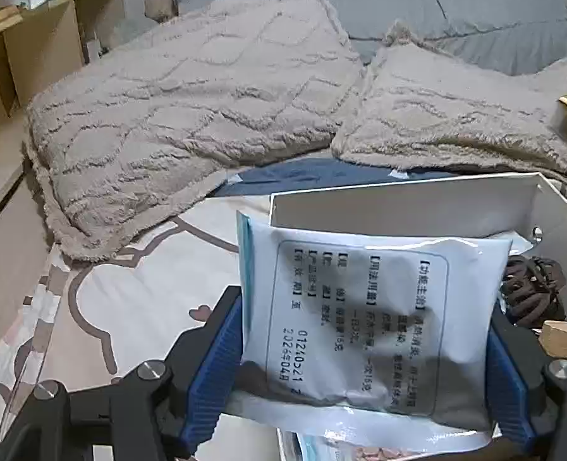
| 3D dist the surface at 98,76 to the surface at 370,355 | 26 inches |
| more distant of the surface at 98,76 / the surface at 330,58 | the surface at 330,58 |
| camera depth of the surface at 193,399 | 3 inches |
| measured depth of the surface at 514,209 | 16 inches |
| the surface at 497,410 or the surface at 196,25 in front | the surface at 497,410 |
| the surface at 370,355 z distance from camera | 4 inches |
